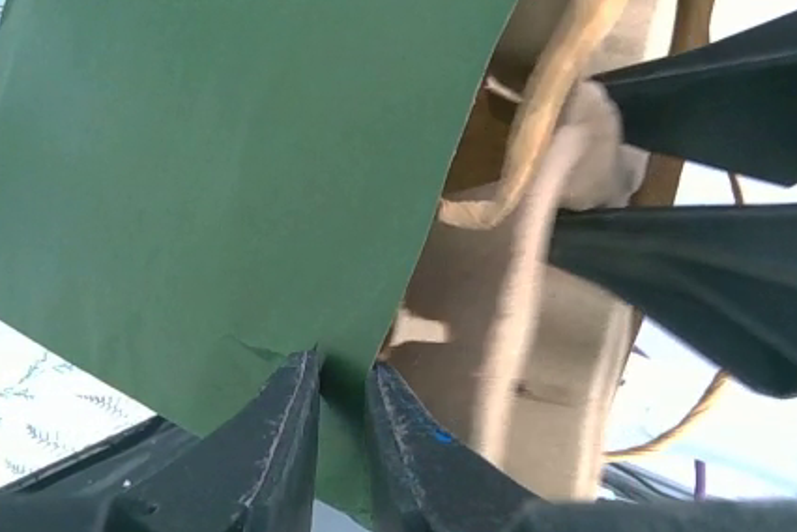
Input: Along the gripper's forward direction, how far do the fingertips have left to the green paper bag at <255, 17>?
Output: Approx. 9.4 centimeters.
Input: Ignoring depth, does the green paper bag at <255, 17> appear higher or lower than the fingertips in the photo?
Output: Higher.
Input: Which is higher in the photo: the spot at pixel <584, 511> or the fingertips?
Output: The fingertips.
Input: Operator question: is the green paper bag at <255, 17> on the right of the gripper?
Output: No.
